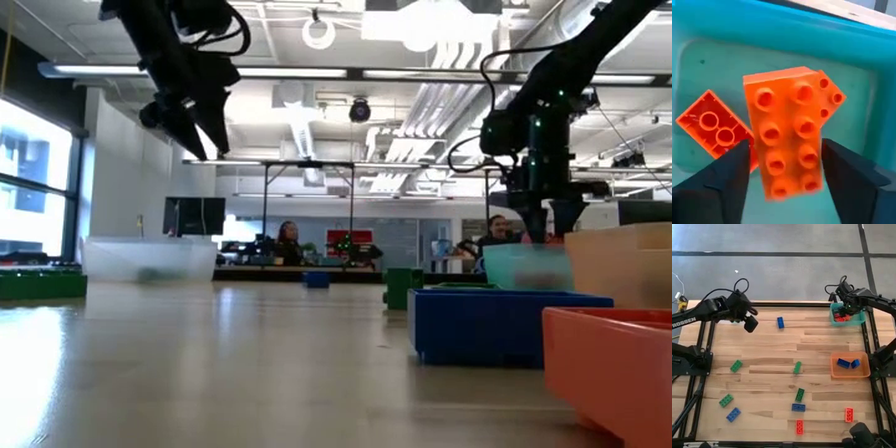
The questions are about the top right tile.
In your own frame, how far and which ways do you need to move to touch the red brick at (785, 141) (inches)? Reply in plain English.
Move 0.1 in left, 0.4 in up and 0.4 in back.
